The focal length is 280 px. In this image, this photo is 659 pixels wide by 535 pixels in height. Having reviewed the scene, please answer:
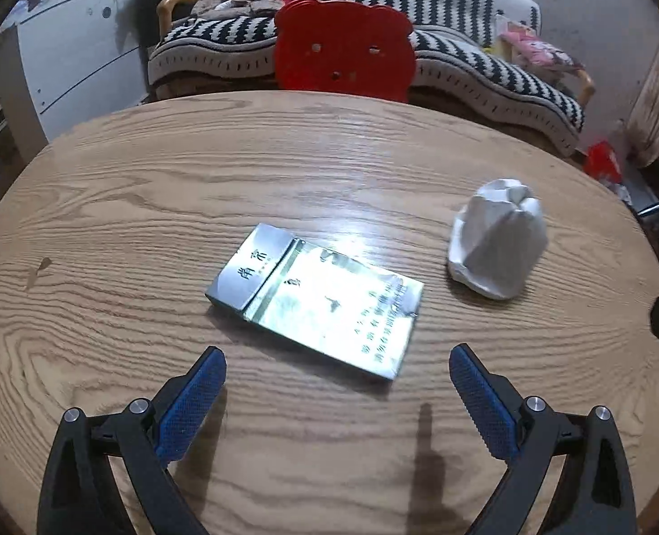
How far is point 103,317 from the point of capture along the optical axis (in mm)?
130

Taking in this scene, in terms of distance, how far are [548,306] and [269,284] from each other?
0.655 ft

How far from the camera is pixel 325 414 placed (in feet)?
0.391

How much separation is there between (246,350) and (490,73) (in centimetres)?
97.6

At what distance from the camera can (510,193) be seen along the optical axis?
140mm

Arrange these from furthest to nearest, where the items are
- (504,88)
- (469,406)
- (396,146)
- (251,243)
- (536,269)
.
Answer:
(504,88) > (396,146) > (536,269) > (251,243) > (469,406)

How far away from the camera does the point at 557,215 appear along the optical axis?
0.224 m

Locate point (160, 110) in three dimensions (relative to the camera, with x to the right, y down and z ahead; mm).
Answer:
(-228, -212, 275)

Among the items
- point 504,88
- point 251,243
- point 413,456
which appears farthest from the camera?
point 504,88

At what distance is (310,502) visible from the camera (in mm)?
94

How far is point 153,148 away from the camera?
225mm

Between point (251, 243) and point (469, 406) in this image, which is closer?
point (469, 406)

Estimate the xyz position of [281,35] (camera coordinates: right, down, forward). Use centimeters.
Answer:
(-10.0, -46.4, 40.3)

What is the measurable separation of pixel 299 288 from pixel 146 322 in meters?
0.094

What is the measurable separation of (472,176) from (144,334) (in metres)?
0.296

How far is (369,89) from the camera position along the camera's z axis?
1.818 ft

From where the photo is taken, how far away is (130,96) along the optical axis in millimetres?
984

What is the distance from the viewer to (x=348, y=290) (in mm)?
141

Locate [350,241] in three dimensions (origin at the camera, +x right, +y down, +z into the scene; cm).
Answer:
(1.4, -1.7, 17.6)

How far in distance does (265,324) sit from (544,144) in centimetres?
115.7

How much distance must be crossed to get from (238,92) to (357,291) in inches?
12.55

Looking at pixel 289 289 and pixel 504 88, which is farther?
pixel 504 88

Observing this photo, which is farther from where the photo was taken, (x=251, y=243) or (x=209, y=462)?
(x=251, y=243)
